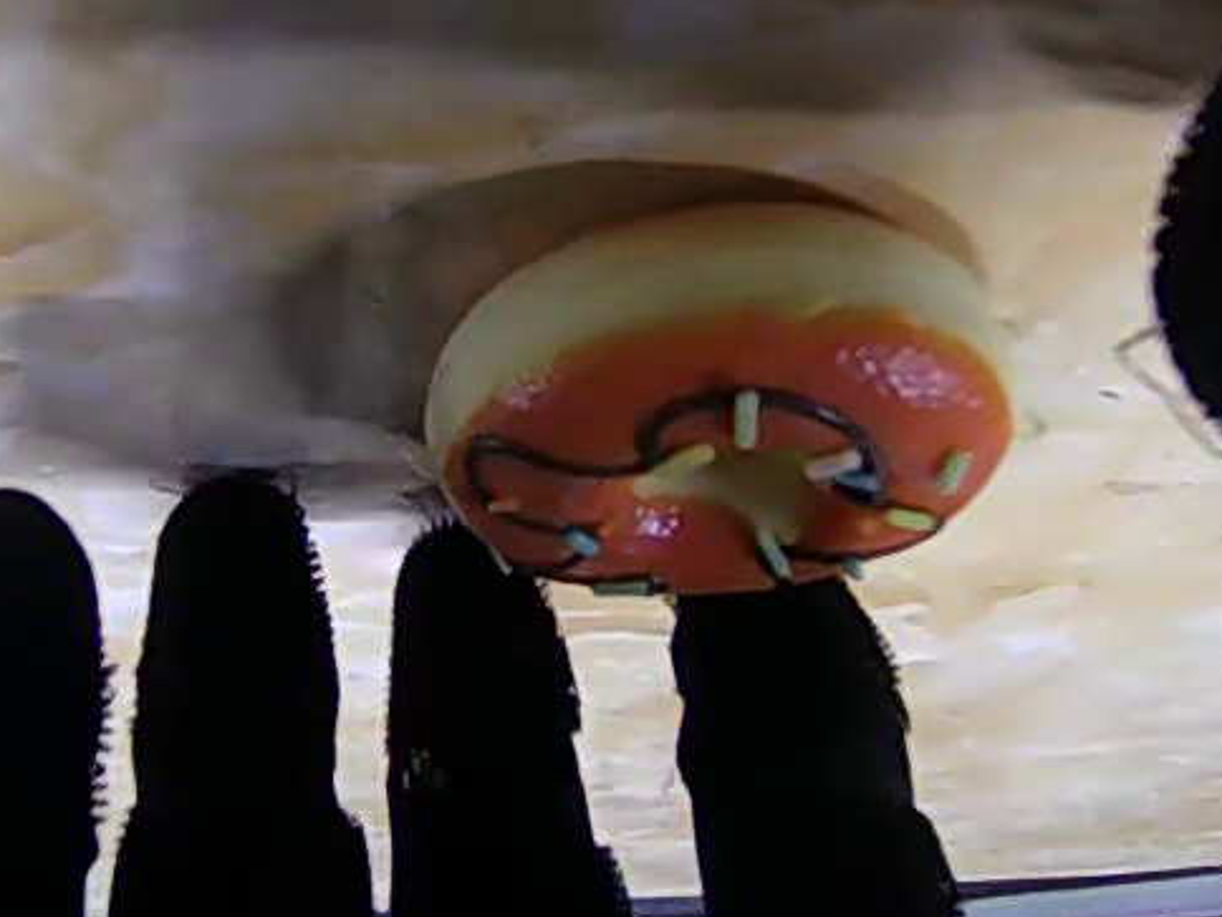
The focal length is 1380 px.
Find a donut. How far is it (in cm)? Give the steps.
Pixel: (713, 387)
Opposite edges: (430, 446), (996, 357)
Size in pixels = sqrt((996 - 430)**2 + (446 - 357)**2) = 573 px
Actual size ~ 4.7 cm
Depth = focal length * actual size / size in pixels = 1380 * 4.7 / 573 = 11.3 cm
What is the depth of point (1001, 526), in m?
0.174
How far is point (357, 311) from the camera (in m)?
0.122
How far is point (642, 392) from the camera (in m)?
0.107
